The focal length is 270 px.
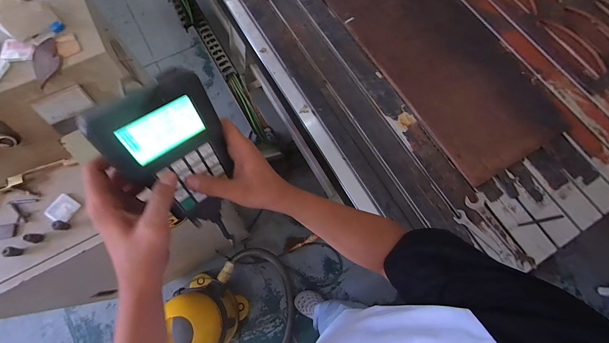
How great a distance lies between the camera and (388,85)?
972 millimetres

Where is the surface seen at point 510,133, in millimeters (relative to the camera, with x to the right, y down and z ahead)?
(685, -125, 902)

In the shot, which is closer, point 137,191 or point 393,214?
point 137,191

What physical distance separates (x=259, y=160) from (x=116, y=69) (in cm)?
49.1

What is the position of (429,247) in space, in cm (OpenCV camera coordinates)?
(16.7, 10.1, 36.2)

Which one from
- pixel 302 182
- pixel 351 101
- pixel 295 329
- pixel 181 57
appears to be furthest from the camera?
pixel 181 57

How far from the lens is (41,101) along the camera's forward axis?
1.850 ft

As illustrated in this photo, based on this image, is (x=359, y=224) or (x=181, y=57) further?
(x=181, y=57)

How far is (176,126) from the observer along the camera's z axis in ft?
0.881

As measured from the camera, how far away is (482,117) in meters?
0.932

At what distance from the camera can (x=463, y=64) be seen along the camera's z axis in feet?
3.223

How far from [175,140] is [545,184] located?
108.2cm

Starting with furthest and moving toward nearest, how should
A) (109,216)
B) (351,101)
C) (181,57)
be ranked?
(181,57)
(351,101)
(109,216)

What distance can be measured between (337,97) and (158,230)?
801 millimetres

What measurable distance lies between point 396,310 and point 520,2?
1401mm

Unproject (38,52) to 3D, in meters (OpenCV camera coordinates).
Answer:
(-0.547, -0.244, 0.557)

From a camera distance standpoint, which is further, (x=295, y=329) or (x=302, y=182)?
(x=302, y=182)

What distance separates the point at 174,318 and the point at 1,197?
658mm

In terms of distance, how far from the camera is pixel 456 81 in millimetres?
987

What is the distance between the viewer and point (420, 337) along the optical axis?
26.8 cm

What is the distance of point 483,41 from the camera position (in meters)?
1.017

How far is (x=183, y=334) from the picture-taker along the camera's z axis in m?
1.007

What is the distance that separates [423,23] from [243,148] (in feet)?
3.318
